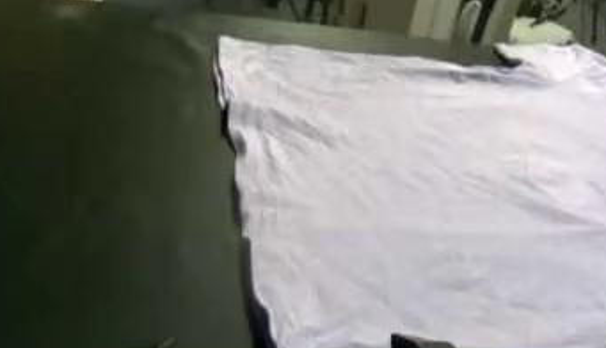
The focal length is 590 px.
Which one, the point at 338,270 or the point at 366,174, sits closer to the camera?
the point at 338,270

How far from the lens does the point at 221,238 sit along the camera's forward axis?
0.340m

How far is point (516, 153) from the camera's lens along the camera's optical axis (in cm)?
49.8

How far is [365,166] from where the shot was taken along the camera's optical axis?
1.438 ft

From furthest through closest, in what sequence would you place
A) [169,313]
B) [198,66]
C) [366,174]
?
[198,66]
[366,174]
[169,313]

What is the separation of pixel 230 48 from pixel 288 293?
1.116 ft

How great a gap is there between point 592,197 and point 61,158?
0.391m

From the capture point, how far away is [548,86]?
652 millimetres

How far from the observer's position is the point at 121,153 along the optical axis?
15.72 inches

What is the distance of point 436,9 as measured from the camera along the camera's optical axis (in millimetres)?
1443

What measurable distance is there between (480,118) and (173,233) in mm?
329

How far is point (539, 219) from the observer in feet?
1.365

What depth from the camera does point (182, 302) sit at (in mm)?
292

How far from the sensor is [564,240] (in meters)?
0.399

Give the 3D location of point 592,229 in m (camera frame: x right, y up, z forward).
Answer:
(0.202, -0.040, 0.418)

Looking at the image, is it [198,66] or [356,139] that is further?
[198,66]

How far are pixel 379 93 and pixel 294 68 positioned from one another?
86 millimetres

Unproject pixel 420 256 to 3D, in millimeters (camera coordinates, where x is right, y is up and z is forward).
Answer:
(71, -50, 357)

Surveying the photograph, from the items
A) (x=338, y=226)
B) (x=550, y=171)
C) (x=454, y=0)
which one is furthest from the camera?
(x=454, y=0)

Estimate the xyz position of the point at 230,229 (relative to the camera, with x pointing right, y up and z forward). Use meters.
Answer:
(-0.044, -0.034, 0.348)

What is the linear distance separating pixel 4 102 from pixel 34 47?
0.364 ft

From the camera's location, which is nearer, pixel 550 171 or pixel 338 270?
pixel 338 270

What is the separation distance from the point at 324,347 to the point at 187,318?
69mm
